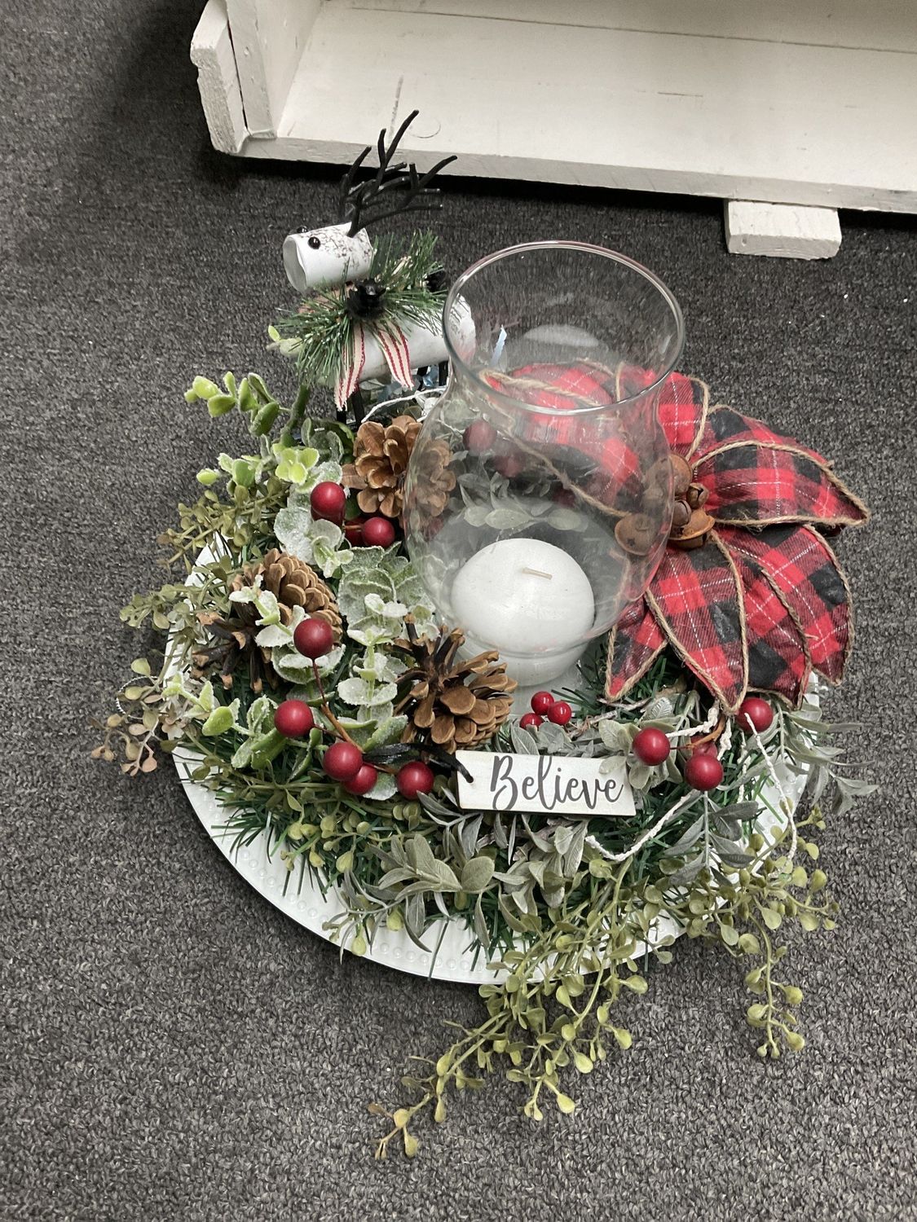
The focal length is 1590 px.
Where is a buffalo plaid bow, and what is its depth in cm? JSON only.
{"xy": [745, 552], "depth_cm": 85.4}
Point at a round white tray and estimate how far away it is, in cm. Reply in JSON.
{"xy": [398, 943], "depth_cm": 81.9}
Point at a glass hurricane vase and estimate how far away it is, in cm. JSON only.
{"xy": [547, 454], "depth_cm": 79.1}
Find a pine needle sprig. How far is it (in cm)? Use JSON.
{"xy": [339, 320], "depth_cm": 80.7}
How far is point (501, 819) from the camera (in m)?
0.811
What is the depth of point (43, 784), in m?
0.920
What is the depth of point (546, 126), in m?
1.173
